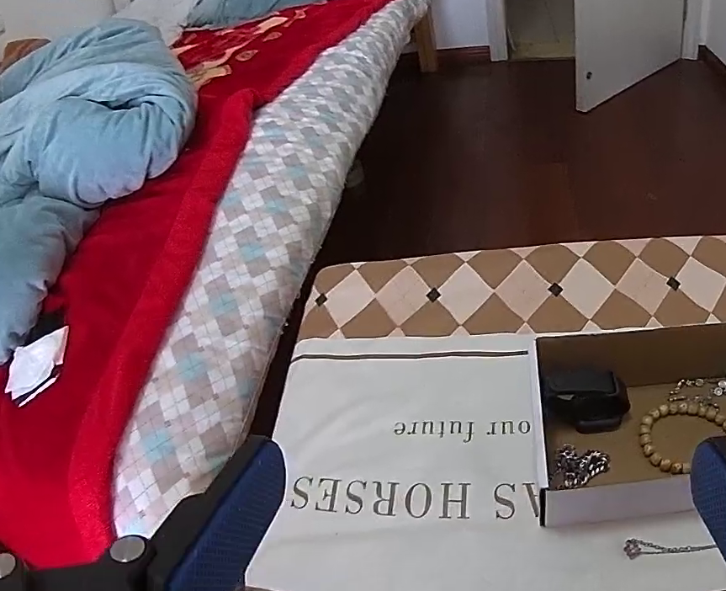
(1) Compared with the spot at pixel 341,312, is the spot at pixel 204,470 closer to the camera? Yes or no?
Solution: Yes.
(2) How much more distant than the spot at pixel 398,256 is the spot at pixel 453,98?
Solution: Close to 58 cm.
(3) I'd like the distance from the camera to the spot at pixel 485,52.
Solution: About 205 cm from the camera.
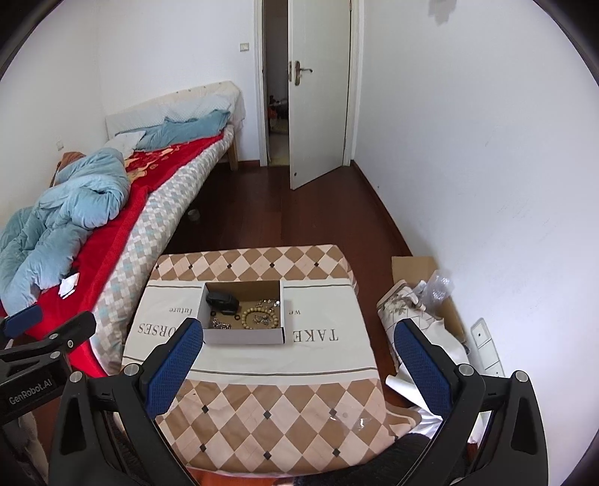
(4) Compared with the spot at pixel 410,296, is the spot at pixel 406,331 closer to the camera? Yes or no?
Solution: Yes.
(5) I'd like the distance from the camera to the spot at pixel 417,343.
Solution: About 8 cm from the camera.
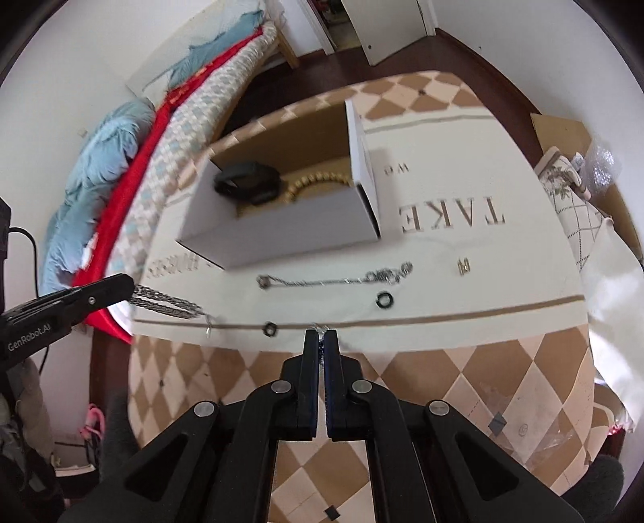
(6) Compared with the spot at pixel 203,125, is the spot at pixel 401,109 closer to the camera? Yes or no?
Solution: Yes.
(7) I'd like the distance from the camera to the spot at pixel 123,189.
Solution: About 48 cm from the camera.
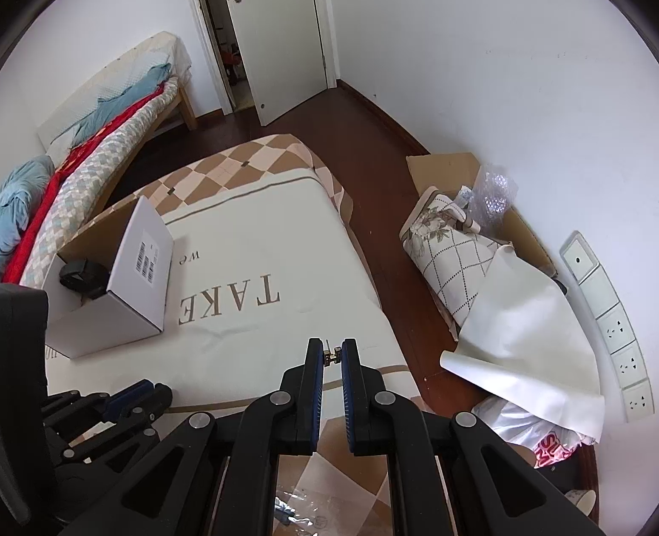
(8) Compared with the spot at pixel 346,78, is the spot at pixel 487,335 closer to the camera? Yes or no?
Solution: Yes.
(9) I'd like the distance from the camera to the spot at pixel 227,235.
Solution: About 25 cm from the camera.
